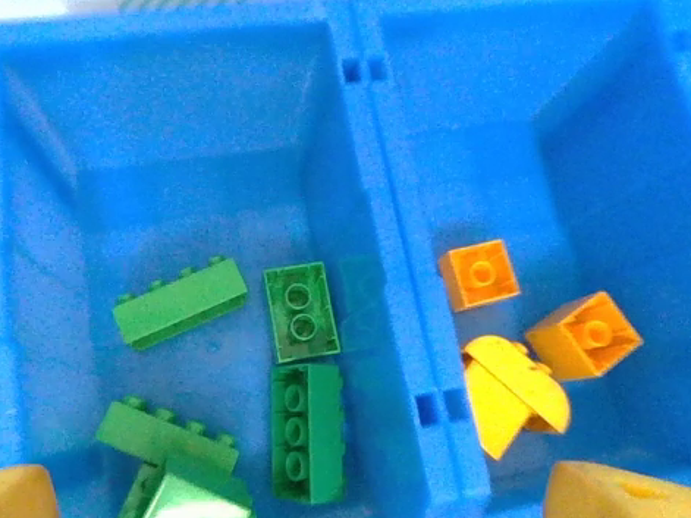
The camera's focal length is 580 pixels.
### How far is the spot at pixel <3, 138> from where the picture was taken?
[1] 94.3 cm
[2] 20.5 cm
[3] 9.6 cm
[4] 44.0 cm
[2]

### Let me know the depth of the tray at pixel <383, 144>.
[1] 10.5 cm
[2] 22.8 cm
[2]

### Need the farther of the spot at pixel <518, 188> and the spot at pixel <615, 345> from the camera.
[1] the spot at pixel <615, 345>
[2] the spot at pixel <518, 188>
[2]

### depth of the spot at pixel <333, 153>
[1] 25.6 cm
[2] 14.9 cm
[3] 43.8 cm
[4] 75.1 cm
[1]

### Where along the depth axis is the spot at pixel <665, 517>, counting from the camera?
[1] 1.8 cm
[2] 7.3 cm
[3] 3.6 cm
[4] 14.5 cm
[2]

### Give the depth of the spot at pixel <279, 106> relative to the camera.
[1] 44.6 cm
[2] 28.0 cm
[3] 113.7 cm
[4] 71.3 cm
[2]

